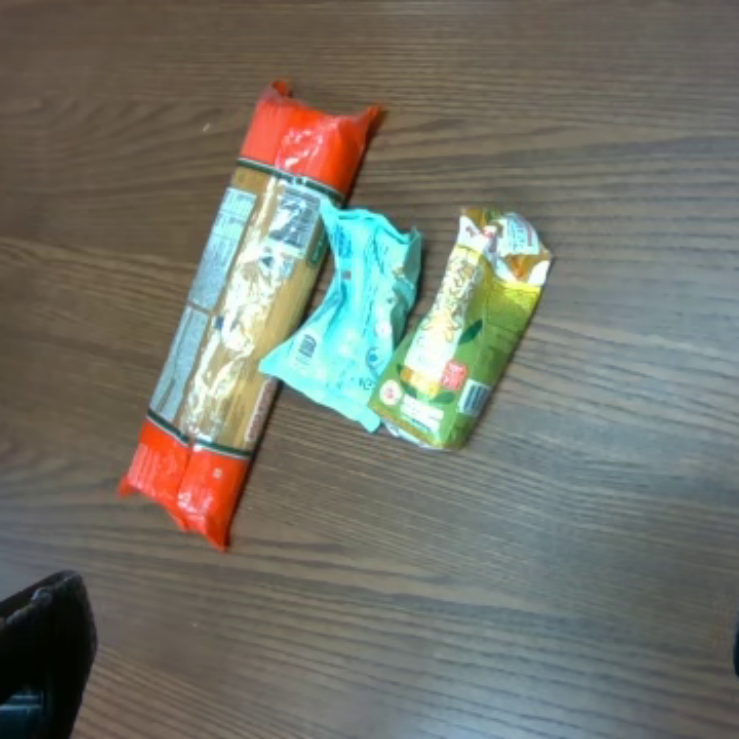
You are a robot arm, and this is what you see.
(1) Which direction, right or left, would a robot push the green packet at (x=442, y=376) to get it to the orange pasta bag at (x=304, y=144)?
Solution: left
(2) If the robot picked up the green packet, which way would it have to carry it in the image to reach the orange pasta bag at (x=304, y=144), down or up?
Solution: up
